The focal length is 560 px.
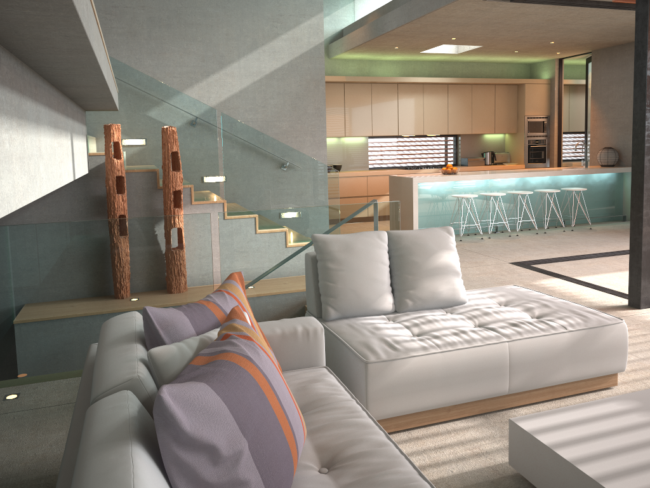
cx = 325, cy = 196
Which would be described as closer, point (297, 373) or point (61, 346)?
point (297, 373)

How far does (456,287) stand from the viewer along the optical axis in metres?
3.45

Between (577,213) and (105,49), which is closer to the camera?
(105,49)

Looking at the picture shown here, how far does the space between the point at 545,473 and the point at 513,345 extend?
0.79 metres

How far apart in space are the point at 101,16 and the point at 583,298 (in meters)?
5.94

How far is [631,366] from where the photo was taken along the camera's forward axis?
11.3 ft

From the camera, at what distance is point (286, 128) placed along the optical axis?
7347 millimetres

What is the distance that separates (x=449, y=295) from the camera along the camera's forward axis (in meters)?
3.43

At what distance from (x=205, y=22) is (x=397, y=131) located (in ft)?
14.9

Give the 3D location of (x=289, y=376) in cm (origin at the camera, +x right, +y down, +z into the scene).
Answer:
(-16, 78, 244)

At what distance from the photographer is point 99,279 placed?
350cm

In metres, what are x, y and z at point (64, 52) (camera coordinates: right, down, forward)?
(-0.97, -0.54, 2.09)

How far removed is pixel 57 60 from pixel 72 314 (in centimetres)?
183

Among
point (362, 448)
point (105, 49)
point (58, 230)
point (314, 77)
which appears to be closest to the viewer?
point (362, 448)

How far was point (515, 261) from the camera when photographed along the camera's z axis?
6502 mm

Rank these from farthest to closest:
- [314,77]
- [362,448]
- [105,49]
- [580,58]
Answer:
[580,58] → [314,77] → [105,49] → [362,448]

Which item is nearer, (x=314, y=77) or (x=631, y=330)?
(x=631, y=330)

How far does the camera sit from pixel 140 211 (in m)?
5.49

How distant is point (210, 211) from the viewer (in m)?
5.71

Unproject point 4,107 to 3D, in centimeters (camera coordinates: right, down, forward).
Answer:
(-110, -31, 193)

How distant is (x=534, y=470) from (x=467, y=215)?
625 cm

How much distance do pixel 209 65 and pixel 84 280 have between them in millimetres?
4099

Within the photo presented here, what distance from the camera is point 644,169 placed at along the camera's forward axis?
4472mm
